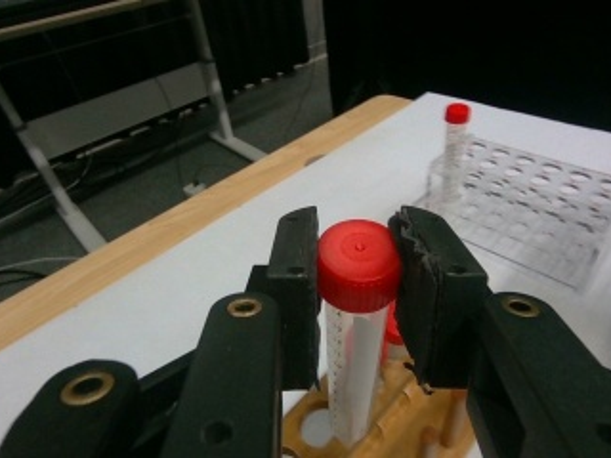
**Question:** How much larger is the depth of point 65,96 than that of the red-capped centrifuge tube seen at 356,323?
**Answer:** ~1.632 m

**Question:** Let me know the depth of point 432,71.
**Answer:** ~1.225 m

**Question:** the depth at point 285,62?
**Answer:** ~2.528 m

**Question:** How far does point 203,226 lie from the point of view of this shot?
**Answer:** ~0.508 m

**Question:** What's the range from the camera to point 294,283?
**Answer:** ~0.074 m

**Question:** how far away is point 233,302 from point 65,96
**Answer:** ~1.995 m

